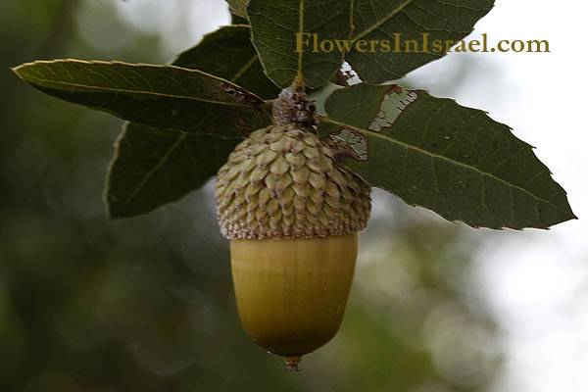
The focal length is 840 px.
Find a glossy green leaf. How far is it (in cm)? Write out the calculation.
Position in the image: (442, 157)
Edge pixels: (326, 106), (573, 216)
Apparent size = √((573 − 326)² + (216 − 106)²) = 270 px
Physical size ≈ 3.4 cm
Distance = focal length × physical size / apparent size = 840 × 3.4 / 270 = 10.6 cm
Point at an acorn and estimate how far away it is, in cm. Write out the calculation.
Position in the image: (290, 231)
Edge pixels: (286, 90), (296, 368)
Apparent size = √((296 − 286)² + (368 − 90)²) = 278 px
Physical size ≈ 3.7 cm
Distance = focal length × physical size / apparent size = 840 × 3.7 / 278 = 11.2 cm
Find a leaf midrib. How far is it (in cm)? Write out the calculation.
Position in the image: (445, 159)
Edge pixels: (323, 118), (574, 216)
Apparent size = √((574 − 323)² + (216 − 118)²) = 269 px
Physical size ≈ 3.5 cm
Distance = focal length × physical size / apparent size = 840 × 3.5 / 269 = 10.9 cm
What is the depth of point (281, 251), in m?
0.11
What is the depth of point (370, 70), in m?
0.11
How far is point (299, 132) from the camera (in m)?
0.11
